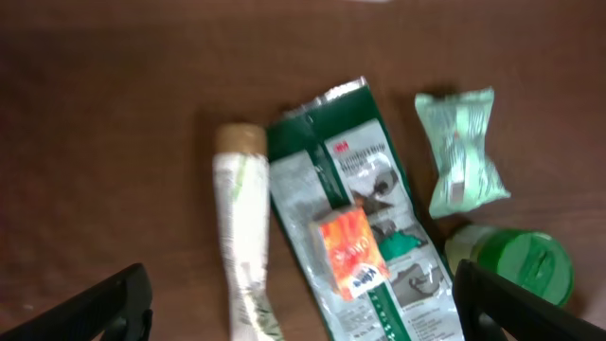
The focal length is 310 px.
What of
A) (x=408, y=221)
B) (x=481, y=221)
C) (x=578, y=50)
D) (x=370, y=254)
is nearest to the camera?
(x=370, y=254)

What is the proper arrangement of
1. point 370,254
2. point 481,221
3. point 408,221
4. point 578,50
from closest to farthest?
point 370,254, point 408,221, point 481,221, point 578,50

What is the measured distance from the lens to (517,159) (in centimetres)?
34.8

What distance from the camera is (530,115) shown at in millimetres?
356

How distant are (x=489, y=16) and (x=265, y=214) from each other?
35.3 cm

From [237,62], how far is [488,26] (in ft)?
0.982

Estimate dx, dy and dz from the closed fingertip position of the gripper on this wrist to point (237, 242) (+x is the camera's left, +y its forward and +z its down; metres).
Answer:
(0.057, 0.171, 0.028)

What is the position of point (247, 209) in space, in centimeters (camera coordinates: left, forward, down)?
(4.9, 26.8, 3.3)

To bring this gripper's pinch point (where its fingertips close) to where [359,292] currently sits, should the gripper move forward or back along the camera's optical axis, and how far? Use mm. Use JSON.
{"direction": "forward", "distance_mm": 187}

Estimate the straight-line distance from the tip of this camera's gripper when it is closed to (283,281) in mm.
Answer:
228

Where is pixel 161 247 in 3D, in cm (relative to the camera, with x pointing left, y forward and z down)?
(14.1, 30.1, 7.5)

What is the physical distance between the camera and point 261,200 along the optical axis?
0.909 ft

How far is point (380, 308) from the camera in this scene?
0.985ft

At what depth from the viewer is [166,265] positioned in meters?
0.300

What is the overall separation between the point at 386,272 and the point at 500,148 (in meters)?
0.198

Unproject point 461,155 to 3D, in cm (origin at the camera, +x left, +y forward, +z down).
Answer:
(-15.1, 29.3, -1.5)

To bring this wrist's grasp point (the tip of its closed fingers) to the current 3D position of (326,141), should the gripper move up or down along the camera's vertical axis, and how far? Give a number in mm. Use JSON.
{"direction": "up", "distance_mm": 64}

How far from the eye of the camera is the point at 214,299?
0.300 m

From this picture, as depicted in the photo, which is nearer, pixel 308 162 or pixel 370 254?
pixel 370 254

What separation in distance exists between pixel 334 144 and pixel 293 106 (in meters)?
0.063

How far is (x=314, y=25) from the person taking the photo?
0.343 metres

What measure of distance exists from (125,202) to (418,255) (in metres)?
0.296

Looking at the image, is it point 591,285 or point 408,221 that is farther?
point 591,285

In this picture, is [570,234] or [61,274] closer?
[61,274]

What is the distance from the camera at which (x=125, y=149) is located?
1.014ft

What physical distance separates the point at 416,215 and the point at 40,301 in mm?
371

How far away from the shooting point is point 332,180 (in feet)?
1.013
